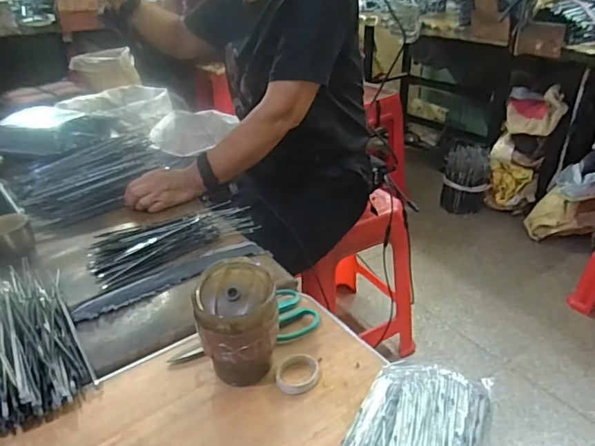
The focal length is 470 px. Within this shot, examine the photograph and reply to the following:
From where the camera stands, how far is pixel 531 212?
1995 mm

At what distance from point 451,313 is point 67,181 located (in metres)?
1.19

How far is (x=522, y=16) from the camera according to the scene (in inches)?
65.03

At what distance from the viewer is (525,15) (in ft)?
5.40

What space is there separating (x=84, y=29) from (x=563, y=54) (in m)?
2.27

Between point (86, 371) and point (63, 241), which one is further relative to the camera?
point (63, 241)

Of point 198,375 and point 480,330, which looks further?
point 480,330

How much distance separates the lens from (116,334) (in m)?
0.58

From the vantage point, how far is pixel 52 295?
0.62 metres

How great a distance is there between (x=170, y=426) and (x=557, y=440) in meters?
1.05

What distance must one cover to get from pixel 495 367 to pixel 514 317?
0.826 ft

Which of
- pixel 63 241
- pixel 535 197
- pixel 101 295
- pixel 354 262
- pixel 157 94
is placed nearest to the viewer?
pixel 101 295

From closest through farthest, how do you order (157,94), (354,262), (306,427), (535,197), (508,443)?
(306,427), (508,443), (354,262), (157,94), (535,197)

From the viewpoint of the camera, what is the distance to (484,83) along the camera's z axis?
7.300 feet

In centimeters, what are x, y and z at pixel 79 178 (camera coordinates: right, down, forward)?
(-39.6, -8.1, 86.2)

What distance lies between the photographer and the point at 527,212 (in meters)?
2.02

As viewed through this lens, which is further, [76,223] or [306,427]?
[76,223]

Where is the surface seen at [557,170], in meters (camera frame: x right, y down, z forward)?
(1.089, -0.221, 1.983)

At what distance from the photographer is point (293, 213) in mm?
983

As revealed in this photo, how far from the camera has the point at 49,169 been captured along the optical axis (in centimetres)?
91.5

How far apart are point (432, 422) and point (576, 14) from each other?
65.90 inches

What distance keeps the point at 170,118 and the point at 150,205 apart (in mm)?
770

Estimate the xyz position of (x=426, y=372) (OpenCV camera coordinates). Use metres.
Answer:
(0.127, 0.147, 0.465)
